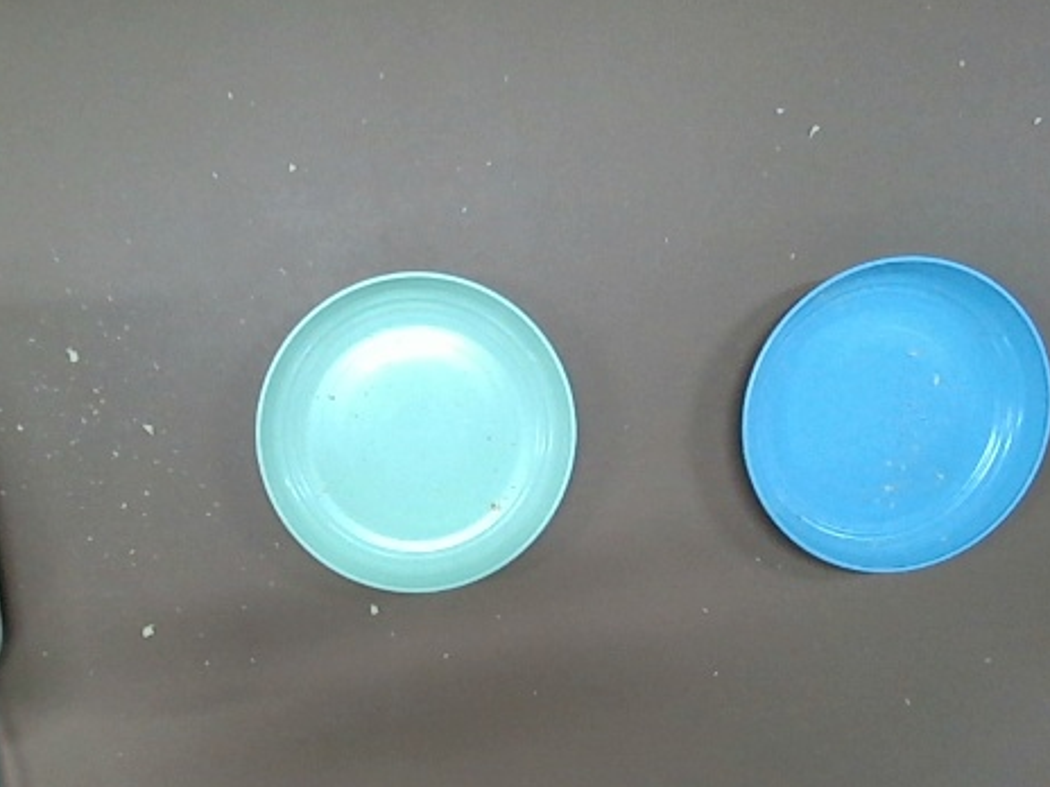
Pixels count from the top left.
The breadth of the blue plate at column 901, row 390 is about 19.9 cm.
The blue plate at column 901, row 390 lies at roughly 55.6 cm from the camera.
